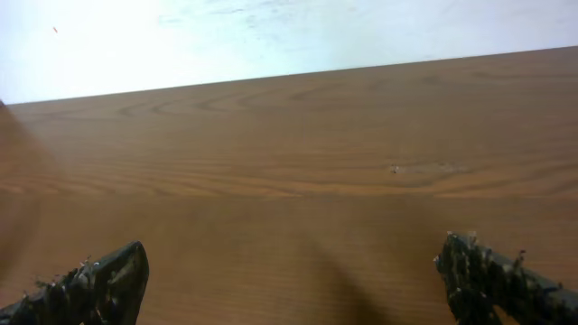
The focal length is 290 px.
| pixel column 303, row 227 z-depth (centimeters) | 30.5 |
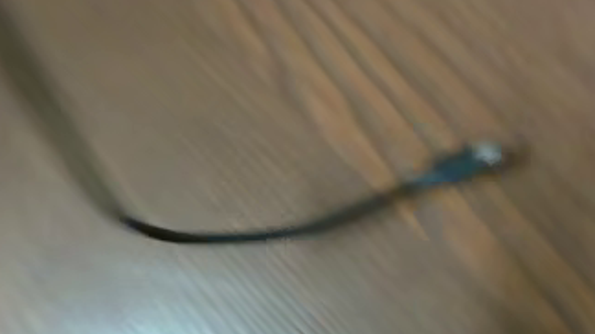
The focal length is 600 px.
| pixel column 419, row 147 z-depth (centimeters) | 25.4 |
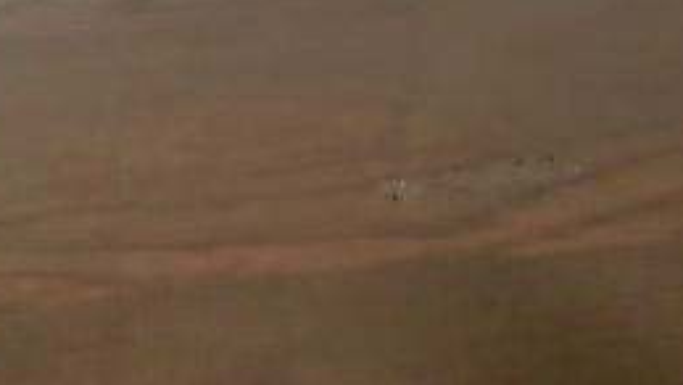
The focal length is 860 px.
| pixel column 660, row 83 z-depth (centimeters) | 39.6 |
